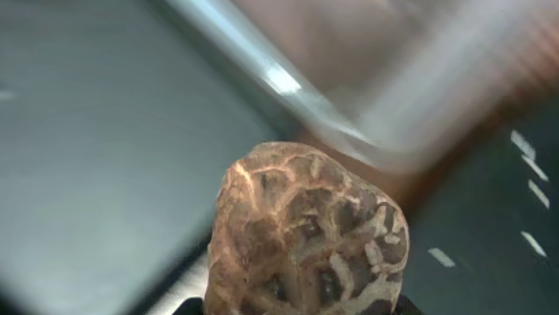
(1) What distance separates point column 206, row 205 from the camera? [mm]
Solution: I'd estimate 233 millimetres.
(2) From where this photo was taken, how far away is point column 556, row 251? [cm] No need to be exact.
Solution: I'd say 25 centimetres.
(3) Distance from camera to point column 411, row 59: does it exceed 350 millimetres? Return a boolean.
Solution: False
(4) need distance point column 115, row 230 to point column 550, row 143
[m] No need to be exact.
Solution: ~0.25 metres
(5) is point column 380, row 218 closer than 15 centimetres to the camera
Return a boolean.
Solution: True
